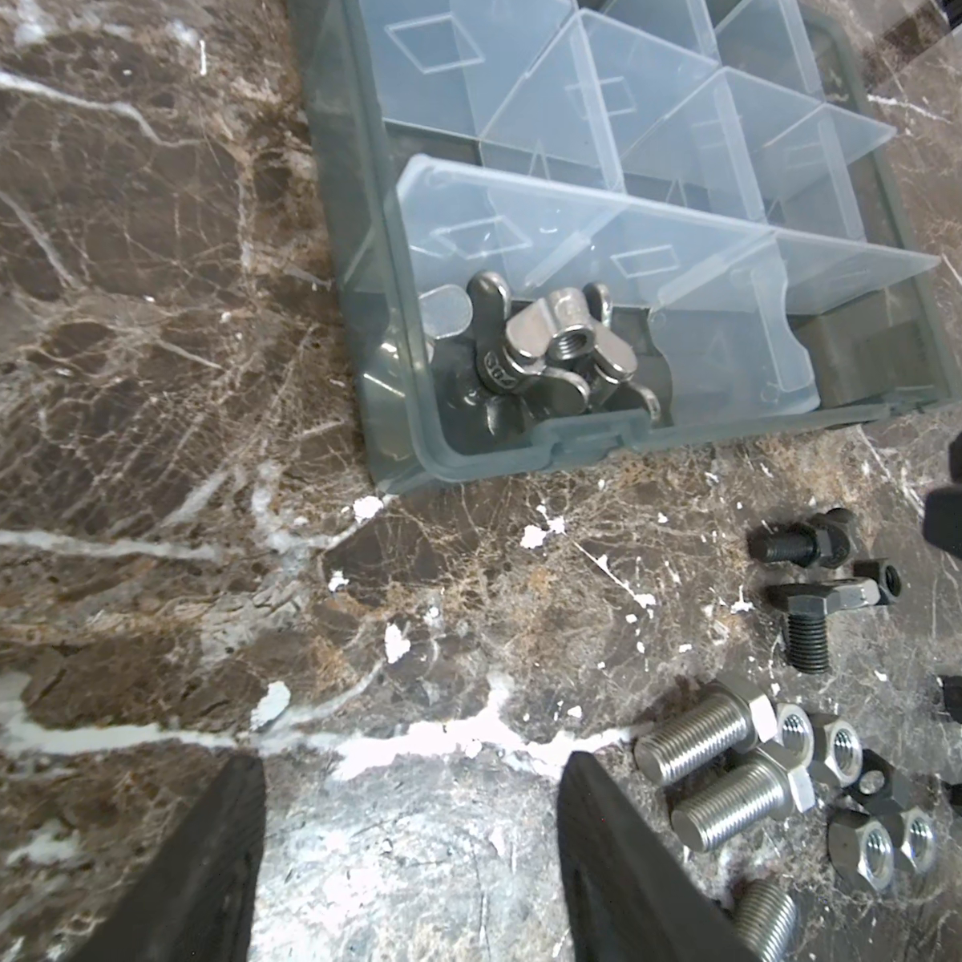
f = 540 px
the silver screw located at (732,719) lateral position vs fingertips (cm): right: 11.6
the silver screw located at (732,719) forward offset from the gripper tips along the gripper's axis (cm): 7.3
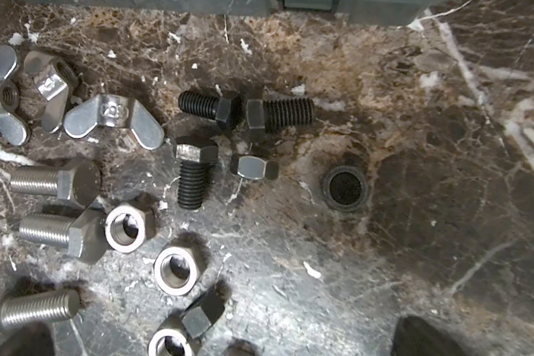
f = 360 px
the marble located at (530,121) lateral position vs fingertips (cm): right: 14.0
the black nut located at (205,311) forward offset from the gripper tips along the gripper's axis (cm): 5.7
